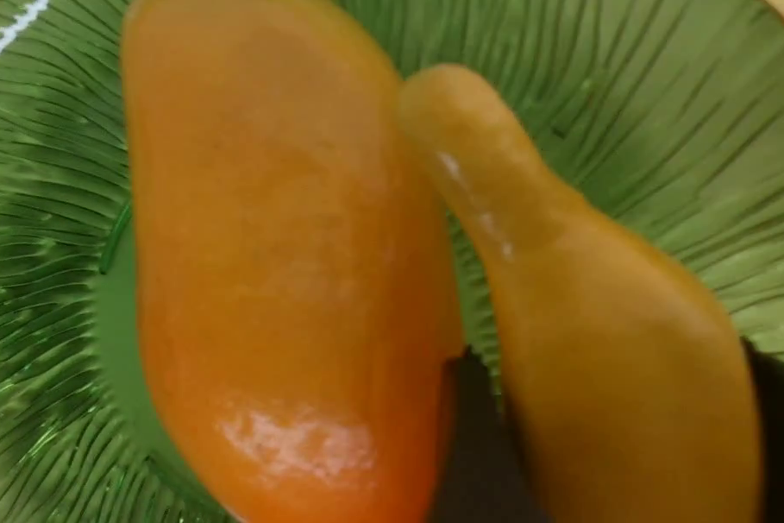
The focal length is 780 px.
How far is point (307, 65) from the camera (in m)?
0.14
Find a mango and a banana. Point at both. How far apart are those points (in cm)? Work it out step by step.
Mango: at (280, 247), depth ≈ 13.5 cm
Banana: at (592, 334), depth ≈ 10.0 cm
Gap in the image plane ≈ 4.2 cm
Depth gap = 13.5 - 10.0 = 3.5 cm
Distance = √(gap in the image plane² + depth gap²) = √(4.2² + 3.5²) = 5.5 cm
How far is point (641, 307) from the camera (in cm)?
9.9
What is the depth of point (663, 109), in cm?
14.7
